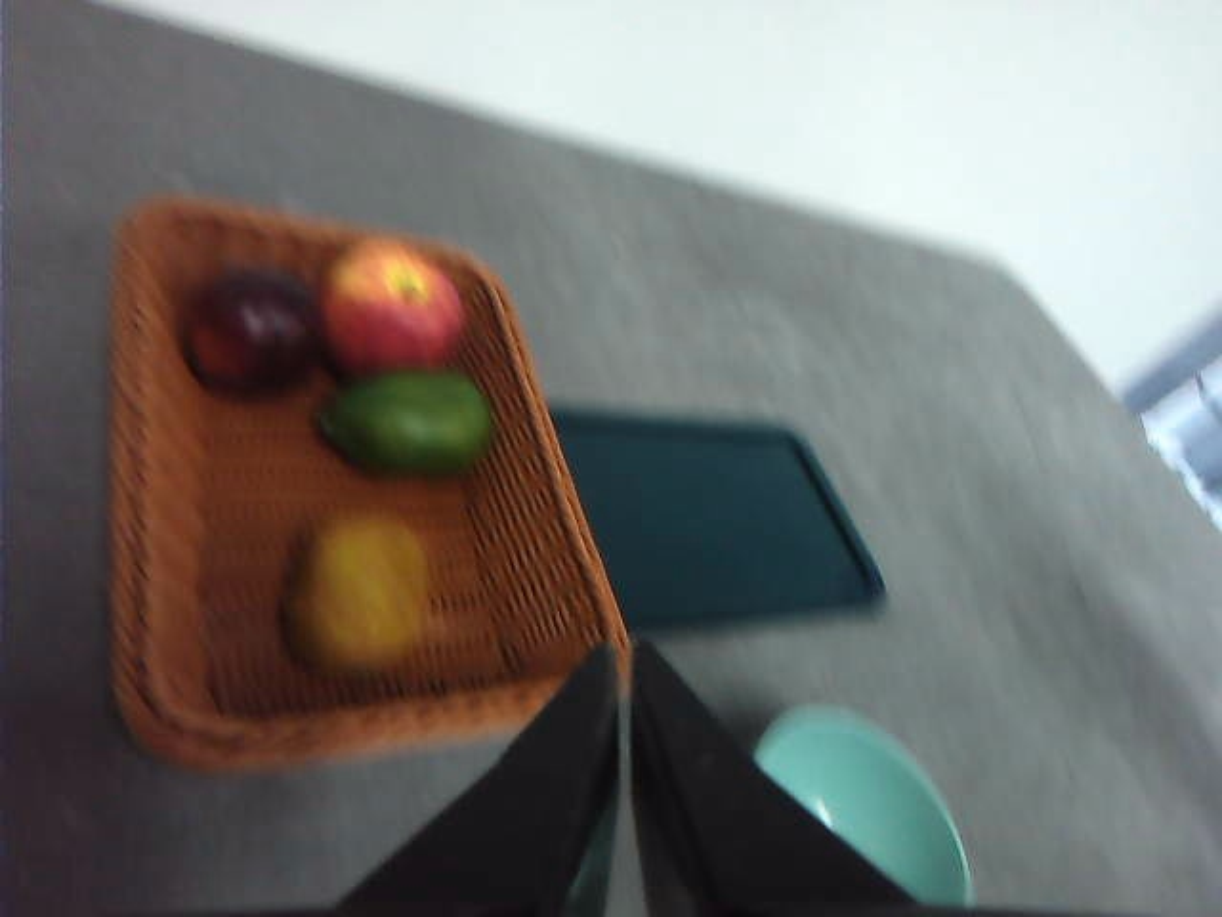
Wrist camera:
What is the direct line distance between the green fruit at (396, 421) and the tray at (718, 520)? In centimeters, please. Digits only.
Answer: 23.3
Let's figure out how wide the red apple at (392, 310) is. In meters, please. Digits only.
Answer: 0.067
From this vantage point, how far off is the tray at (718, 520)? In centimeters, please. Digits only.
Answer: 56.1
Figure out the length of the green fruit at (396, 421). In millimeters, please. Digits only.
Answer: 83
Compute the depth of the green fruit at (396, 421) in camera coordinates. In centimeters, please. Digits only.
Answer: 41.2
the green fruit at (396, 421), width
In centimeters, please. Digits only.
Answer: 4.8
